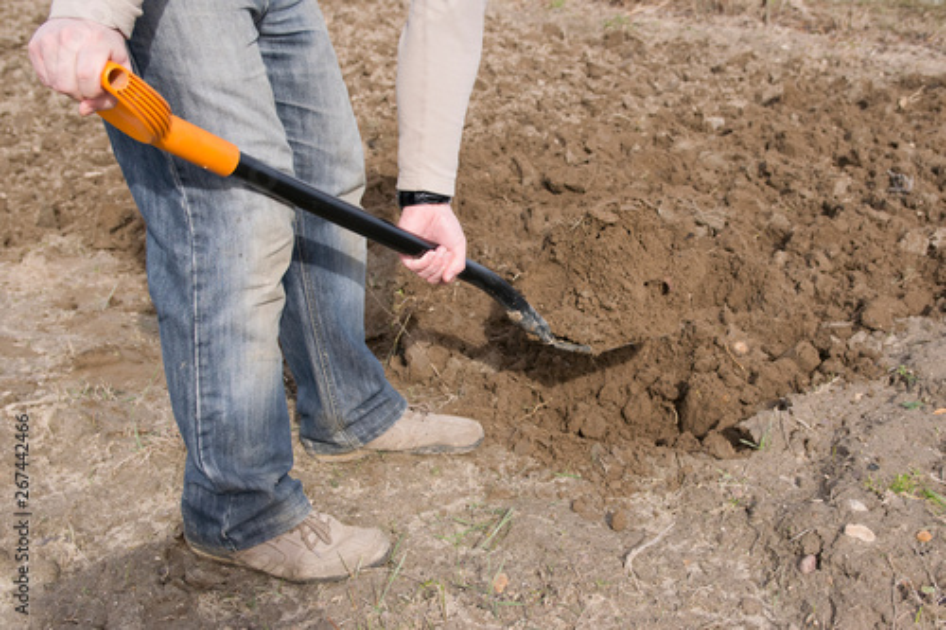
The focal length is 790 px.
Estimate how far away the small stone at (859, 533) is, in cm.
206.2
